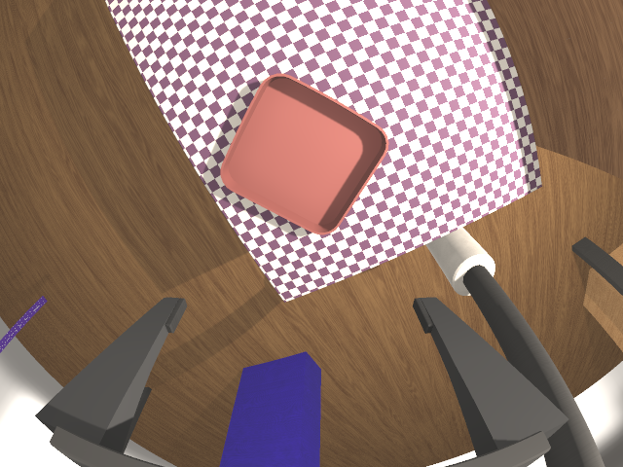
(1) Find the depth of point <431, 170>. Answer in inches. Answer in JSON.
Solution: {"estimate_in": 15}
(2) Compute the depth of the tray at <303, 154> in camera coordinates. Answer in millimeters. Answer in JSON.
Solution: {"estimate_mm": 371}
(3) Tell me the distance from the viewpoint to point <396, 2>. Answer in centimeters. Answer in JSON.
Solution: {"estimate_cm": 27}
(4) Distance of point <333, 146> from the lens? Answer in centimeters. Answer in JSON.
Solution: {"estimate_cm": 37}
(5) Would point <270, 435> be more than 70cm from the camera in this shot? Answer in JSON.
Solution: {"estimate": true}
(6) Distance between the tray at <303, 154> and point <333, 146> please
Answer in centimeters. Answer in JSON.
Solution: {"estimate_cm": 4}
